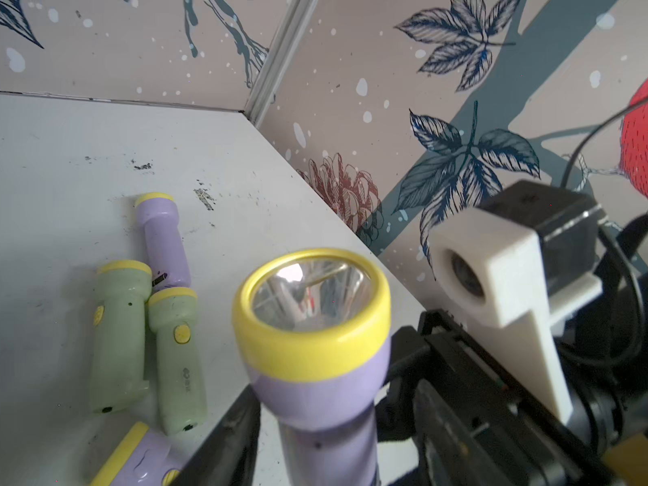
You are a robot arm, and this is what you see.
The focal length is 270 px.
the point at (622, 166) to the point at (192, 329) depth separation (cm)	16.4
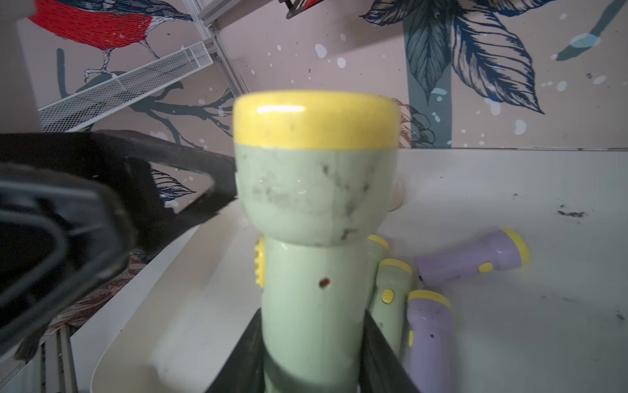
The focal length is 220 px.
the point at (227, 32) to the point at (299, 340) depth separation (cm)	60.3
